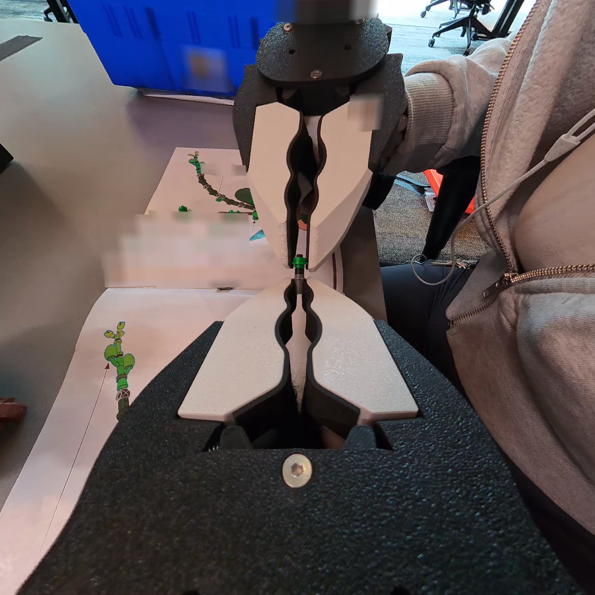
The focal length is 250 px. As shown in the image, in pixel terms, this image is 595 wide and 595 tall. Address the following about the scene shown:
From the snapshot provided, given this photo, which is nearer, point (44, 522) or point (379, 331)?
point (379, 331)

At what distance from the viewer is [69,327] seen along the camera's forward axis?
0.553 ft

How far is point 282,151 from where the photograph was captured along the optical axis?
0.127m

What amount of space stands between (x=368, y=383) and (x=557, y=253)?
0.553 feet

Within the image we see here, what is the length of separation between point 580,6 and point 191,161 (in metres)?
0.306

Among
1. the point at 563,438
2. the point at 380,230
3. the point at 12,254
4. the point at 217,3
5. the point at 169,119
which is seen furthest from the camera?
the point at 380,230

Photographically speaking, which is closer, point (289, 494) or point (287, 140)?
point (289, 494)

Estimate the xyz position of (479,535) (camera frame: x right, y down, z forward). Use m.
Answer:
(0.030, 0.039, 0.041)

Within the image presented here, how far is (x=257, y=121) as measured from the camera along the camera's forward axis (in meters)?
0.134

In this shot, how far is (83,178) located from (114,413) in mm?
242

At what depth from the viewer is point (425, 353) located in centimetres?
28.9

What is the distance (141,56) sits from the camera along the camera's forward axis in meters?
0.308

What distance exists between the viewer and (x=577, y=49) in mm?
148

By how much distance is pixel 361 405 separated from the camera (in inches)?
2.59

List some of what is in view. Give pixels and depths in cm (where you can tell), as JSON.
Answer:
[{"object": "grey hoodie", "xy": [531, 289], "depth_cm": 15.9}, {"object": "blue bin", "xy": [167, 48]}]

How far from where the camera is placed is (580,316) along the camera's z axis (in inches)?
4.61

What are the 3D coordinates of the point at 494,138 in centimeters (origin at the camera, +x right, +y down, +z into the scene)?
(13.9, -11.2, 17.6)

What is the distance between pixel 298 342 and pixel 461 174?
0.343 m
